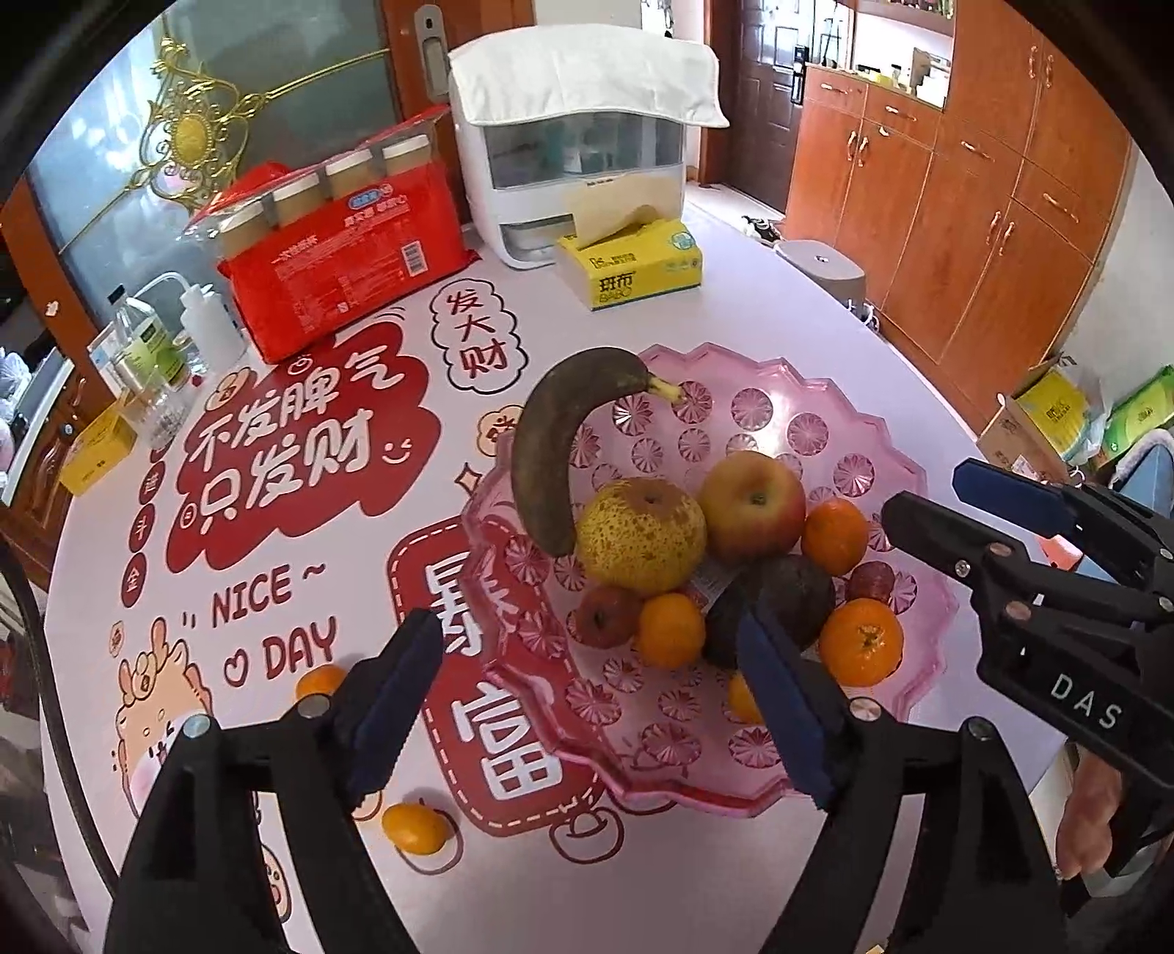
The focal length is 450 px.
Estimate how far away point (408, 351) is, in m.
0.421
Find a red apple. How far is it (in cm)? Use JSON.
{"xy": [752, 498], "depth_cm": 24.3}
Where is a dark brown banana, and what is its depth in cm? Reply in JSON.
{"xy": [588, 379], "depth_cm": 24.8}
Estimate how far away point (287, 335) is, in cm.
41.3
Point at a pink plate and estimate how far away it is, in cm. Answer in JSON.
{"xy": [658, 733], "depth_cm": 18.9}
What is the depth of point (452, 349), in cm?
41.6
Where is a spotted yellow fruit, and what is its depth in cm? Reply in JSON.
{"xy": [642, 531], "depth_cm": 22.3}
